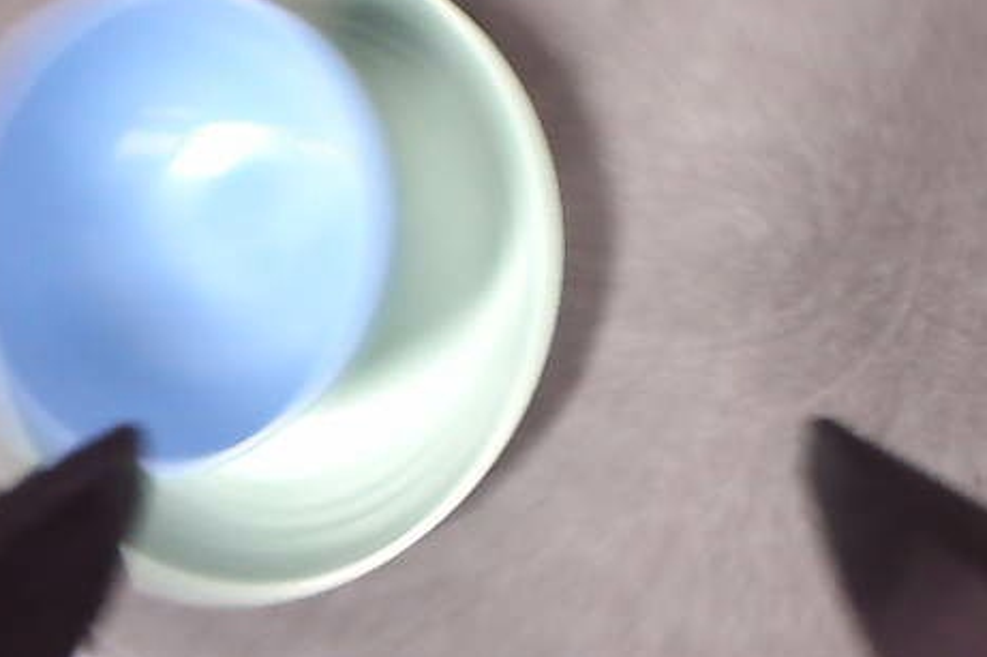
- estimated depth of the bowl @ (170, 225): 31.1 centimetres
- end effector lateral offset to the bowl @ (170, 225): 9.9 centimetres left
